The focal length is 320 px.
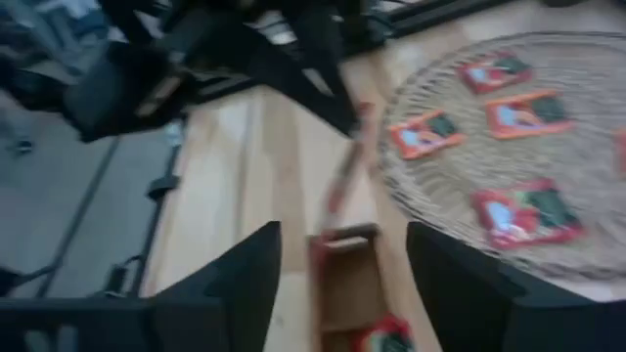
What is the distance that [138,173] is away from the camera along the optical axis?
1.955m

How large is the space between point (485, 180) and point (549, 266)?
0.342ft

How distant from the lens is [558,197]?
12.10 inches

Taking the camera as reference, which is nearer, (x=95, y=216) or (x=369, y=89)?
(x=369, y=89)

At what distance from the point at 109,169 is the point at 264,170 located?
6.795 ft

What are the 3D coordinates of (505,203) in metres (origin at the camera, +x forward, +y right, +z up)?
(0.320, 0.190, -0.025)

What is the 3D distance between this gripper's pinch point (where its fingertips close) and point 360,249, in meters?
0.224

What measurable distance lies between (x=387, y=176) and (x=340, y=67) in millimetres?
270

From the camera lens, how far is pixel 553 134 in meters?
0.353

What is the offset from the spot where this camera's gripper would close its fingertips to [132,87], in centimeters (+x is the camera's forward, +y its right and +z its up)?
(2.7, -9.0, 5.8)

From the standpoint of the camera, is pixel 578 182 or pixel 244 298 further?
pixel 578 182

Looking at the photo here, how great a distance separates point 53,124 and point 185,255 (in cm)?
325.5

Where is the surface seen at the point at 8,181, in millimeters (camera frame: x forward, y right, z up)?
(2417, -2358, -19)

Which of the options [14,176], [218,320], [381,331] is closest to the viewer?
[218,320]

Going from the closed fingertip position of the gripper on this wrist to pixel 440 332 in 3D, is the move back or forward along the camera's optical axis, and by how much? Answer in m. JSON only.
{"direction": "back", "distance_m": 0.024}

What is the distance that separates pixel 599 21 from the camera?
1.458 feet

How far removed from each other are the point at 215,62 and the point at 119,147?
2.482 m

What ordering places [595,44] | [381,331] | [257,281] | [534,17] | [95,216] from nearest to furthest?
[257,281], [381,331], [595,44], [534,17], [95,216]

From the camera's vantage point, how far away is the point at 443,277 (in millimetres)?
82

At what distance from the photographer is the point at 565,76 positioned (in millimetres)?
398

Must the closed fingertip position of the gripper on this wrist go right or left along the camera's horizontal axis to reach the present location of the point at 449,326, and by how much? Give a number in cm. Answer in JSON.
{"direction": "right", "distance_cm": 2.3}

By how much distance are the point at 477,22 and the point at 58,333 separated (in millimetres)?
637

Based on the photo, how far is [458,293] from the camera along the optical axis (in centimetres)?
7.5

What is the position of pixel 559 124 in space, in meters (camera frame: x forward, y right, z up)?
(0.356, 0.274, 0.061)

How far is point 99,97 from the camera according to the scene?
0.442 feet

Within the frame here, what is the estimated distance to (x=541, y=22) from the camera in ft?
1.576

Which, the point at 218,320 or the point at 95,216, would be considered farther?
the point at 95,216
